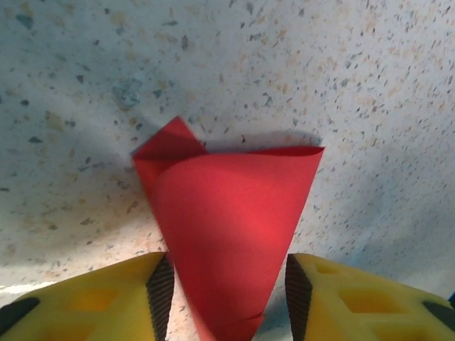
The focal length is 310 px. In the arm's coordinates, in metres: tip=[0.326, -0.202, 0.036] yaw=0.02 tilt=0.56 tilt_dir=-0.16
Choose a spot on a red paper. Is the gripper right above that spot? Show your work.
Red paper: at (227, 209)
Where the gripper would land: (200, 227)
Error right in the image ≈ 0.011 m
Error up in the image ≈ 0.004 m
Image right, in the arm's axes = (cos(yaw), sin(yaw)) = (cos(0.02), sin(0.02)) = (1.000, 0.020)
Image up, in the arm's axes = (-sin(yaw), cos(yaw)) = (-0.020, 1.000)
Move = error right × image right + error up × image up = 0.011 × (1.000, 0.020) + 0.004 × (-0.020, 1.000) = (0.011, 0.004) m
New position = tip + move = (0.326, -0.202) + (0.011, 0.004) = (0.337, -0.198) m
Distance to move = √(0.011² + 0.004²) = 0.012 m
Lined up (within 0.02 m)? 0.012 < 0.02, so yes
